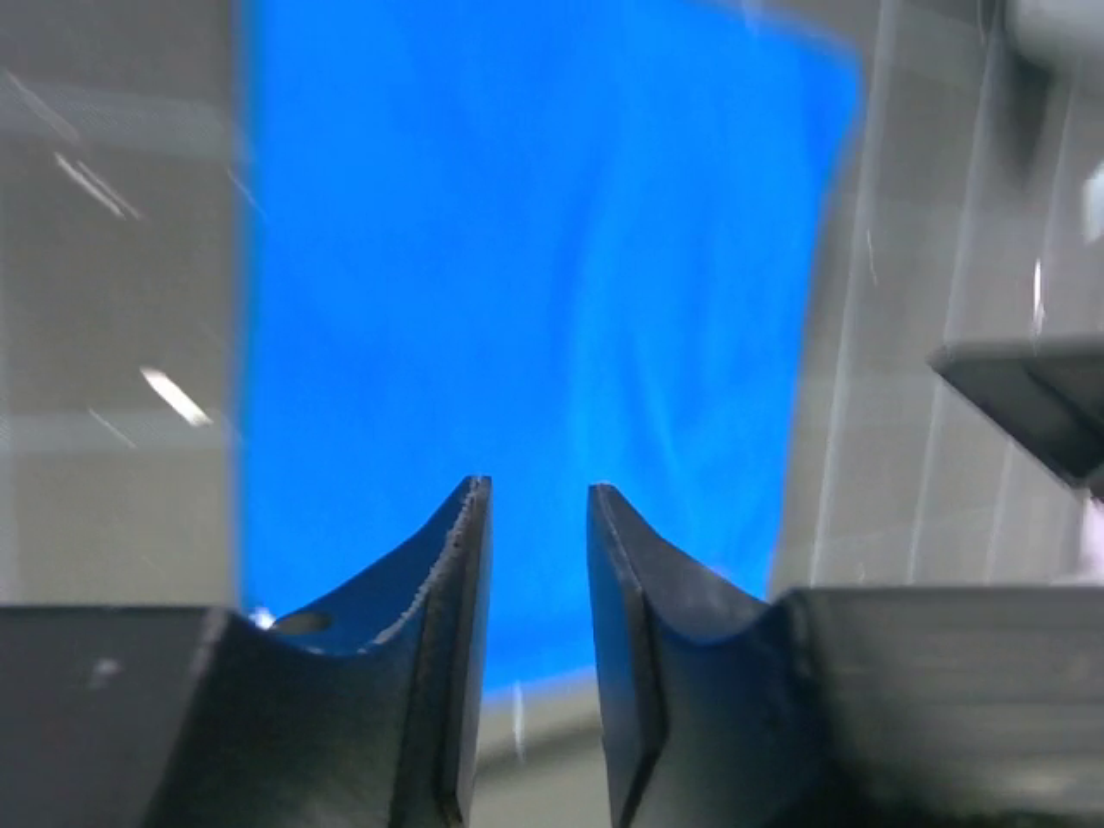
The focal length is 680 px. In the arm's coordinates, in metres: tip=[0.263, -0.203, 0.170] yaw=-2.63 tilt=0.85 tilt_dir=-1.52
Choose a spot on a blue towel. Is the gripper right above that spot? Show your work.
Blue towel: pixel (535, 237)
Spot straight below the gripper: (376, 415)
Error right in the picture ≈ 0.071 m
Error up in the picture ≈ 0.076 m
Picture right, in the arm's axes = (cos(yaw), sin(yaw)) = (cos(-2.63), sin(-2.63)) = (-0.872, -0.490)
Picture up, in the arm's axes = (-sin(yaw), cos(yaw)) = (0.490, -0.872)
Move = error right · picture right + error up · picture up = 0.071 · (-0.872, -0.490) + 0.076 · (0.490, -0.872) = (-0.025, -0.101) m
New position = tip + move = (0.263, -0.203) + (-0.025, -0.101) = (0.238, -0.304) m
Distance to move = √((-0.025)² + (-0.101)²) = 0.104 m
Lined up (within 0.02 m)? 0.104 ≥ 0.02, so no
